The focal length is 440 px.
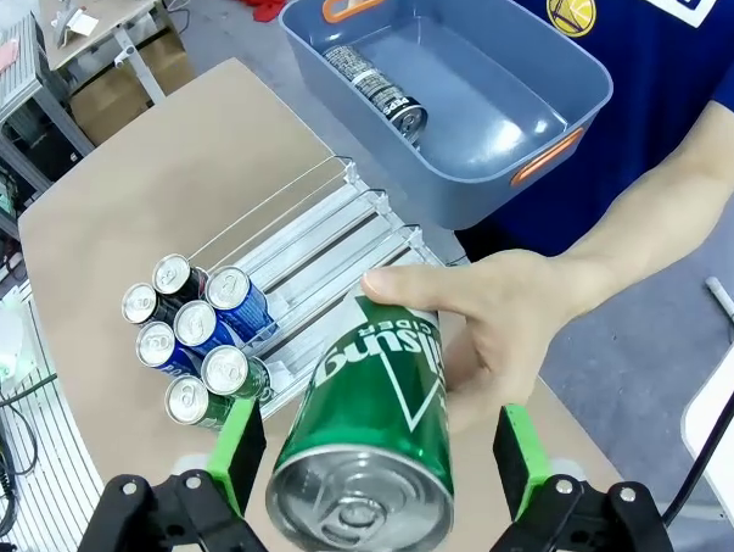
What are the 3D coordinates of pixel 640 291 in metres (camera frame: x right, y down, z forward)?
(1.078, 0.055, 1.491)

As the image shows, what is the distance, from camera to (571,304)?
0.26 m

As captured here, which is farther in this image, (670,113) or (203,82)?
(203,82)

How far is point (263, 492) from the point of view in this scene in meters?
0.50

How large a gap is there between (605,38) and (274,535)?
688 millimetres

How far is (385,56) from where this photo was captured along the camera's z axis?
44.6 centimetres

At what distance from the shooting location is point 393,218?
24.97 inches

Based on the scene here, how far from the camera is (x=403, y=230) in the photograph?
2.044 feet

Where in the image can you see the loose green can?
[373, 401]

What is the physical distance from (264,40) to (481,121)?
2.18 metres

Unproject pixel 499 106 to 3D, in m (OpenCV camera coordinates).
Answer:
(0.134, -0.173, 0.409)

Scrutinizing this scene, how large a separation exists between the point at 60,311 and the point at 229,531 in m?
0.75

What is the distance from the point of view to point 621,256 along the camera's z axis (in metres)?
0.27

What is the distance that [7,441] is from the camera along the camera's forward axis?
2.199ft

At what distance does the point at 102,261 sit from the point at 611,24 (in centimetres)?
80.3

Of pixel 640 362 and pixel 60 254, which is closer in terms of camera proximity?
pixel 60 254

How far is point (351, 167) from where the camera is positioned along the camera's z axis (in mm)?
647

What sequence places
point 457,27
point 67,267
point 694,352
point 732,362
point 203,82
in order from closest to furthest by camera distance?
point 457,27 < point 732,362 < point 67,267 < point 203,82 < point 694,352
